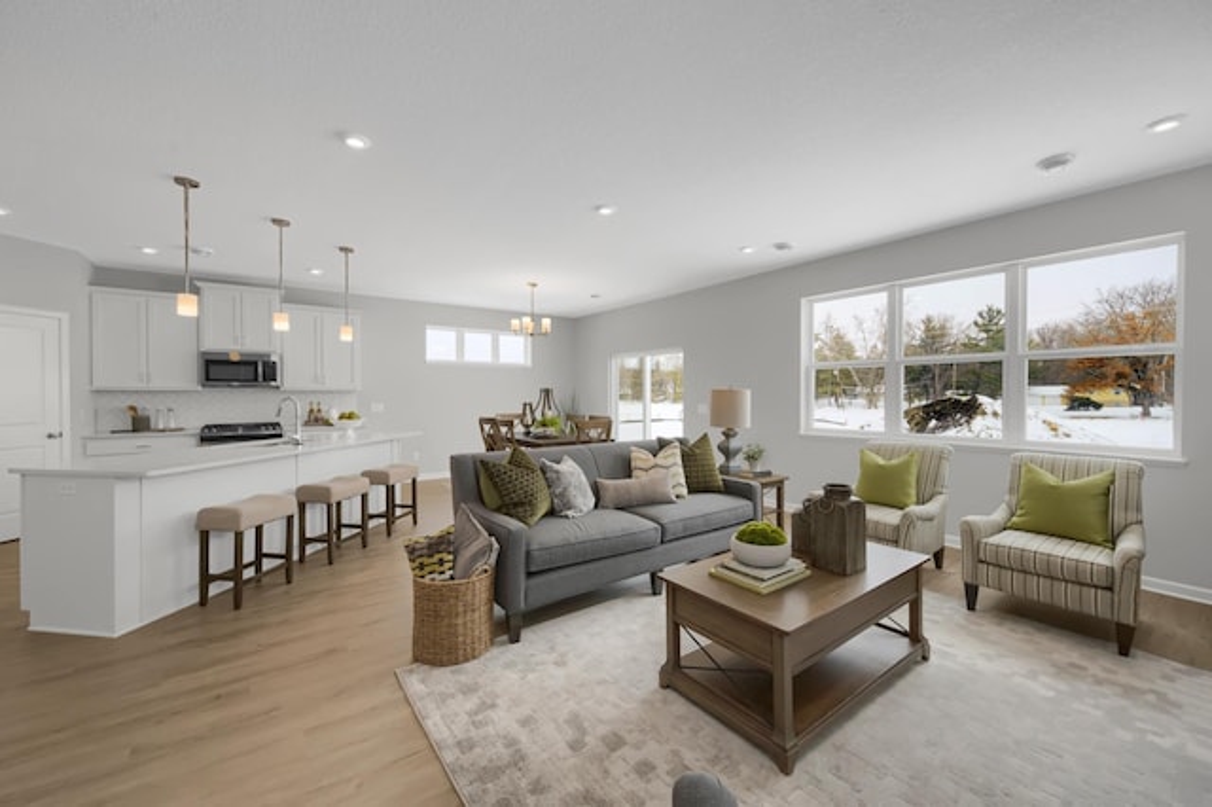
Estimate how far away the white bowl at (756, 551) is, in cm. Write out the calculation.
Opposite edges: (730, 549), (791, 556)
Actual size ≈ 26.8 cm
Size in pixels = sqrt((791 - 730)^2 + (556 - 549)^2) = 61 px
Focal length ≈ 490 px
Distance = focal length * actual size / size in pixels = 490 * 26.8 / 61 = 215.3 cm
